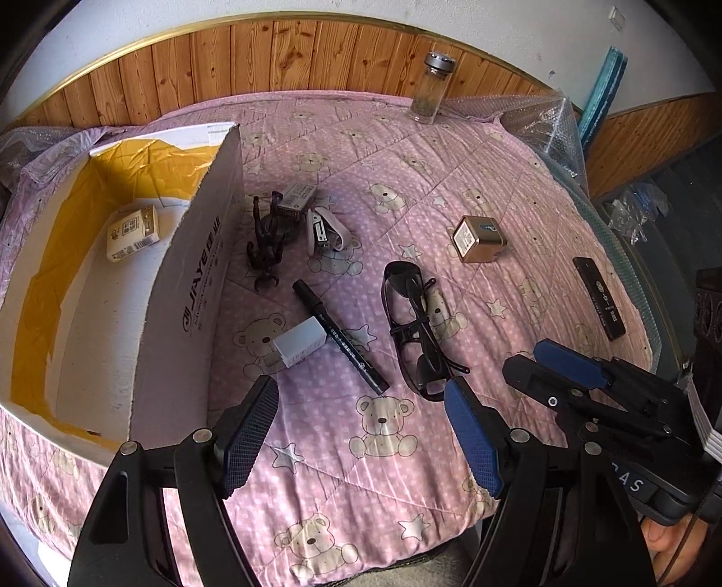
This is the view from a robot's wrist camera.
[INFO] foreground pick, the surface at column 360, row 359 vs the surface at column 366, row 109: the surface at column 360, row 359
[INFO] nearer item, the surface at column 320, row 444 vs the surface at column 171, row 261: the surface at column 171, row 261
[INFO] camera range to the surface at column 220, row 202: 20.9 centimeters
